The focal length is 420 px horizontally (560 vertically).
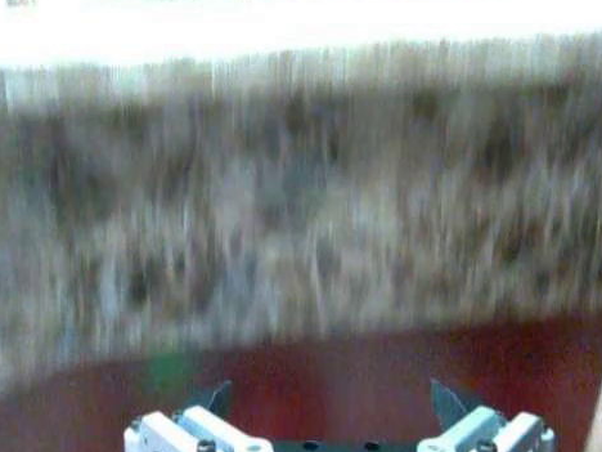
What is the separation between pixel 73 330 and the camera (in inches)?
13.88

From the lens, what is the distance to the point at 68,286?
13.50 inches

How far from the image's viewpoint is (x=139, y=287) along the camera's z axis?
0.351m

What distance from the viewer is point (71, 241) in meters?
0.332

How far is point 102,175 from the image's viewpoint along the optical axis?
1.047ft

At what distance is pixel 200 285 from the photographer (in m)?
0.356

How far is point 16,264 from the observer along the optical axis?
0.324 metres

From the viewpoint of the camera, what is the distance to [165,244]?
34.4 centimetres

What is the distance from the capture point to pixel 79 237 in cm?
33.2
